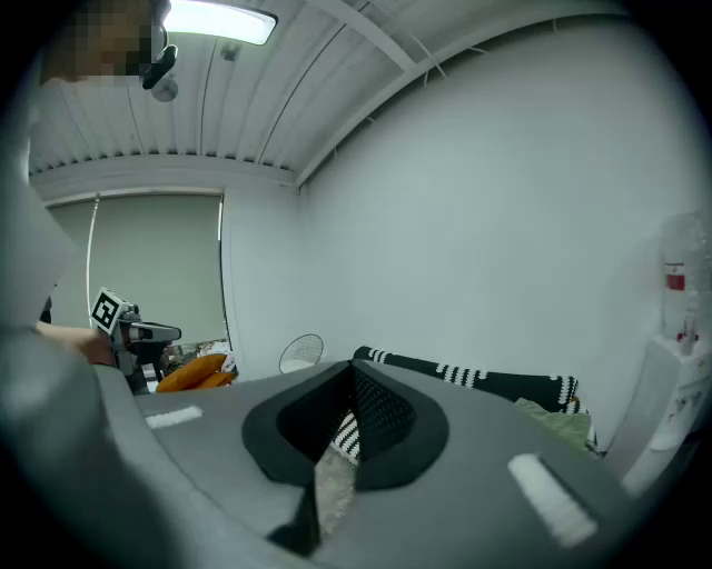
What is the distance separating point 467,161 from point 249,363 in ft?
9.97

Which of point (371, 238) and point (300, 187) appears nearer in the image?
point (371, 238)

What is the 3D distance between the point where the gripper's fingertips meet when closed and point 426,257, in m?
1.26

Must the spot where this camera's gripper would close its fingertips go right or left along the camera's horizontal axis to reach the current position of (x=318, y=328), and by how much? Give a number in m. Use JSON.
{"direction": "left", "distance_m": 0.496}

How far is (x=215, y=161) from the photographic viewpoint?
5.316 ft

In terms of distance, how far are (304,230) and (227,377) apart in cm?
213.5

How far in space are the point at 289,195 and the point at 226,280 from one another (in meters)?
1.58

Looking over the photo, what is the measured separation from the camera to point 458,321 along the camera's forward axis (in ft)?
3.48

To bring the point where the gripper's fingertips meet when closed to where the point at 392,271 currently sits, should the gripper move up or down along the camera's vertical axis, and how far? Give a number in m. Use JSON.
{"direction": "up", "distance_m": 0.127}

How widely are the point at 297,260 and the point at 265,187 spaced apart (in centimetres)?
122.9

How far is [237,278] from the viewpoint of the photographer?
1900 millimetres

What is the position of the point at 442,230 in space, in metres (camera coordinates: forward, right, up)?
(1.103, 0.631, 0.357)

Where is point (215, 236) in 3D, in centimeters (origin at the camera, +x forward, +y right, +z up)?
(186.6, -188.6, 59.8)

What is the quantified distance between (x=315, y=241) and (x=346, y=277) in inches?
31.09

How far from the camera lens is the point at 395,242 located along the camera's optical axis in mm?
1399

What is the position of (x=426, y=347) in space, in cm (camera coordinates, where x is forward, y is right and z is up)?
(124.4, 58.3, -54.3)

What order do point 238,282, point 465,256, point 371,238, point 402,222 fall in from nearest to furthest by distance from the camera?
point 465,256, point 402,222, point 371,238, point 238,282

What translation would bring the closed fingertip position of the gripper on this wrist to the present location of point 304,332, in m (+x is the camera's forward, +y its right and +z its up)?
(2.235, -0.723, -0.718)

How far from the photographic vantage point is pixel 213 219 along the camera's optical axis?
6.061 feet

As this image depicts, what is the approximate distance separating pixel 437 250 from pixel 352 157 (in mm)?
1455

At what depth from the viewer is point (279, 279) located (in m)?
2.22

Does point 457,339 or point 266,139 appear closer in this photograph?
point 457,339

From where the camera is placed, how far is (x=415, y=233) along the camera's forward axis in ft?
4.13

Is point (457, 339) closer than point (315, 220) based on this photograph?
Yes

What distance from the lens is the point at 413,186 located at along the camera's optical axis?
4.002 feet

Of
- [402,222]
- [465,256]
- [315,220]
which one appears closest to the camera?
[465,256]

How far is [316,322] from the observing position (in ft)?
7.63
